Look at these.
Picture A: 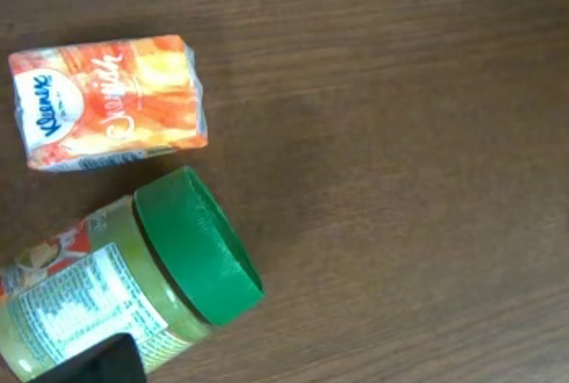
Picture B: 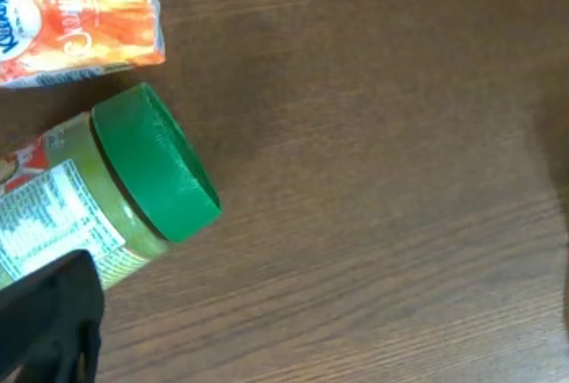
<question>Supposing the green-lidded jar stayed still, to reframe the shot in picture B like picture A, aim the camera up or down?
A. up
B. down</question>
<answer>A. up</answer>
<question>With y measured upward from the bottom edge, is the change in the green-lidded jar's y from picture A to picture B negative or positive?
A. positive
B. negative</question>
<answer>A. positive</answer>
